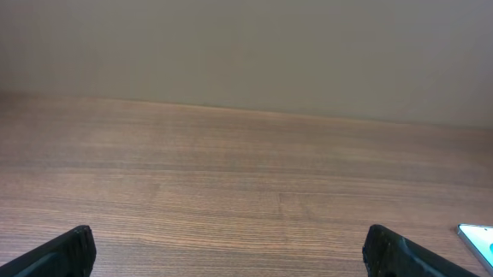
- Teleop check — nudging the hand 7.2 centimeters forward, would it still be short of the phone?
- yes
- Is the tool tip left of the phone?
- yes
